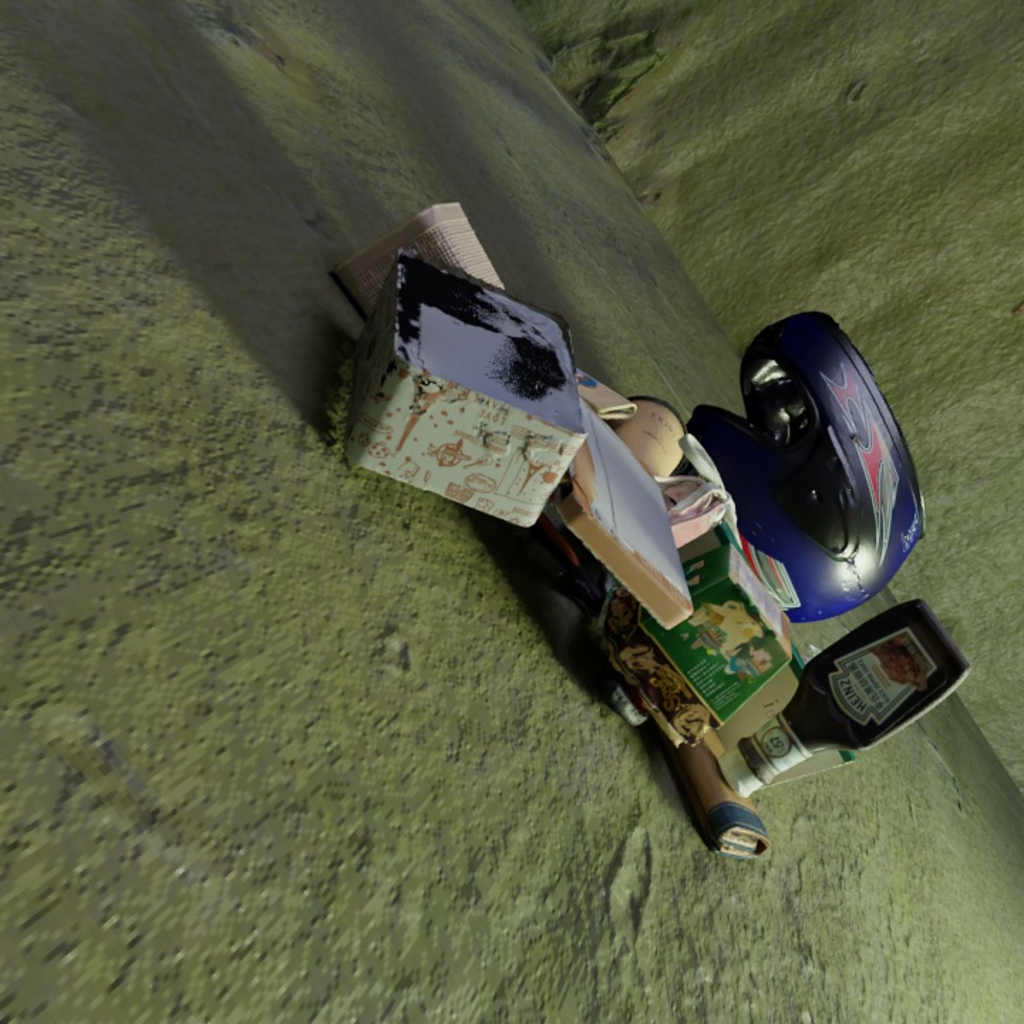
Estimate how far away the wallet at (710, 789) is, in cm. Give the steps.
Opposite edges: (662, 728), (750, 858)
Real size: about 12.0 cm
Size in the image = sqrt((750 - 662)^2 + (858 - 728)^2) = 157 px
Focal length: about 1310 px
Distance = focal length * real size / size in the image = 1310 * 12.0 / 157 = 100.1 cm
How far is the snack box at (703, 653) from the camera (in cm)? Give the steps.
Opposite edges: (621, 587), (714, 751)
Real size: about 13.7 cm
Size in the image = sqrt((714 - 621)^2 + (751 - 587)^2) = 189 px
Distance = focal length * real size / size in the image = 1310 * 13.7 / 189 = 95.0 cm
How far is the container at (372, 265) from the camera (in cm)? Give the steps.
Opposite edges: (353, 306), (479, 238)
Real size: about 10.5 cm
Size in the image = sqrt((479 - 353)^2 + (306 - 238)^2) = 143 px
Distance = focal length * real size / size in the image = 1310 * 10.5 / 143 = 96.2 cm
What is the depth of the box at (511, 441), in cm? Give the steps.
Opposite edges: (348, 426), (693, 606)
Real size: about 25.9 cm
Size in the image = sqrt((693 - 348)^2 + (606 - 426)^2) = 389 px
Distance = focal length * real size / size in the image = 1310 * 25.9 / 389 = 87.2 cm
